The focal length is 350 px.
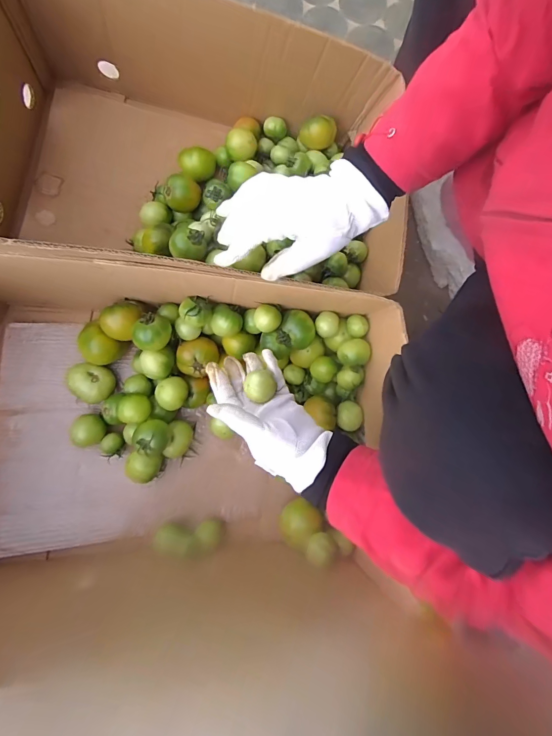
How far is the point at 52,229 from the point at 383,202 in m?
0.477

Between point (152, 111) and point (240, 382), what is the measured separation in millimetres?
470

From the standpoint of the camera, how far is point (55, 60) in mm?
459

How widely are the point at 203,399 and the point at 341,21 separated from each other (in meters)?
0.826

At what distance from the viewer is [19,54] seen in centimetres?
41.3

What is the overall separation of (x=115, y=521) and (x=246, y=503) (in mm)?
175

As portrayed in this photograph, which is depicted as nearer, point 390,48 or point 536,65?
point 536,65

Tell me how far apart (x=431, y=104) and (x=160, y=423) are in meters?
0.473

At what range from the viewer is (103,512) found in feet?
1.709

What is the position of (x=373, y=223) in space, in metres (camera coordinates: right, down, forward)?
(0.100, -0.148, 0.329)

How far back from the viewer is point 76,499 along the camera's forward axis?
51.8cm

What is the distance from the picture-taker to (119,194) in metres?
0.545

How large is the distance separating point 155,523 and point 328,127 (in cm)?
63.5

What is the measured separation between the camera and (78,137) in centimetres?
50.3

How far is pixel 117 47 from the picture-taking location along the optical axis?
44.1 cm

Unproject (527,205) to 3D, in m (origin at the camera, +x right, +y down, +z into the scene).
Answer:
(0.149, -0.097, 0.184)

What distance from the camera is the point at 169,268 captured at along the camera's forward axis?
1.198ft

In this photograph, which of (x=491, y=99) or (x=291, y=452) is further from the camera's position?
(x=291, y=452)

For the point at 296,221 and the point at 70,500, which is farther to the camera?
the point at 70,500

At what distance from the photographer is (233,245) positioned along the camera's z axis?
0.325 m

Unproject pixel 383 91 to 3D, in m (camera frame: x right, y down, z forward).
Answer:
(0.163, -0.418, 0.450)

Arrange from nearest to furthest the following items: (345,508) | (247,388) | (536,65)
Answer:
1. (536,65)
2. (345,508)
3. (247,388)

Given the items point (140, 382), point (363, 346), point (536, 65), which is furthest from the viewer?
point (140, 382)
